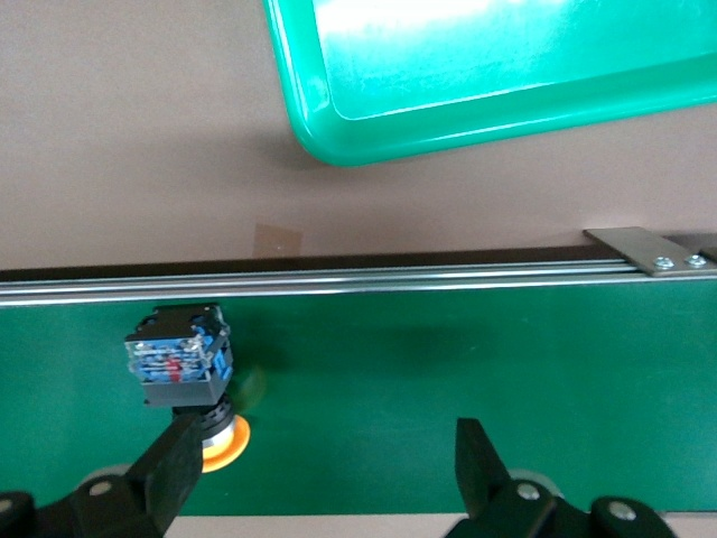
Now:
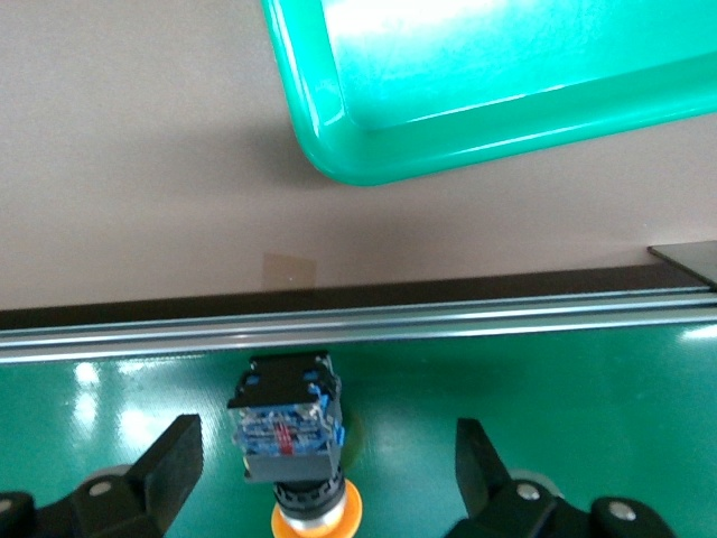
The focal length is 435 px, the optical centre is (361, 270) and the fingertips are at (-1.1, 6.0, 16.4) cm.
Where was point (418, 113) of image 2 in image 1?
[393, 107]
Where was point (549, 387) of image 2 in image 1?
[492, 338]
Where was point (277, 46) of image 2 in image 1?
[276, 44]
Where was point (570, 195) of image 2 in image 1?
[519, 182]
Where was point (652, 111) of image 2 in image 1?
[586, 113]
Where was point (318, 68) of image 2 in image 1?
[310, 65]
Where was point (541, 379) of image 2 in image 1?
[485, 331]
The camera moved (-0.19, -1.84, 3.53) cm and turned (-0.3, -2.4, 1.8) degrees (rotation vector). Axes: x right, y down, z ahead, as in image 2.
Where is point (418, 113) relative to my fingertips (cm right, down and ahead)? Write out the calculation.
Same point in image 1: (393, 107)
Lens distortion: small
Corrected for the turn = (393, 107) rotated by (0.3, 2.4, -1.8) degrees = (406, 103)
Parallax in x = 406 − 418 = -12 px
Pixels from centre = 406 − 361 = 45 px
Depth = (focal length × move right − pixels from centre × move ahead) / parallax = (435 × (-0.19) − 45 × 3.53) / (-12) = (-82.65 − 158.85) / (-12) = -241.5 / (-12) = 20.1 cm
Right of the camera = (x − centre x) × depth / focal length = (418 − 361) × 20.1 / 435 = 2.6 cm
Down from the camera = (y − centre y) × depth / focal length = (113 − 270) × 20.1 / 435 = -7.3 cm
Offset = (right, down, depth) − fingertips = (2.6, -7.3, 20.1) − (-1.1, 6.0, 16.4) = (3.7, -13.3, 3.7) cm
If I closed now, would that point be between the fingertips? no
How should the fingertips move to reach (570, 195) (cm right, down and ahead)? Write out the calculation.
Same point in image 1: (519, 182)
Lens distortion: small
Corrected for the turn = (519, 182) rotated by (0.3, 2.4, -1.8) degrees = (537, 173)
Parallax in x = 537 − 570 = -33 px
Pixels from centre = 537 − 361 = 176 px
Depth = (focal length × move right − pixels from centre × move ahead) / parallax = (435 × (-0.19) − 176 × 3.53) / (-33) = (-82.65 − 621.28) / (-33) = -703.93 / (-33) = 21.3 cm
Right of the camera = (x − centre x) × depth / focal length = (570 − 361) × 21.3 / 435 = 10.2 cm
Down from the camera = (y − centre y) × depth / focal length = (195 − 270) × 21.3 / 435 = -3.7 cm
Offset = (right, down, depth) − fingertips = (10.2, -3.7, 21.3) − (-1.1, 6.0, 16.4) = (11.3, -9.7, 4.9) cm
If I closed now, would that point be between the fingertips? no
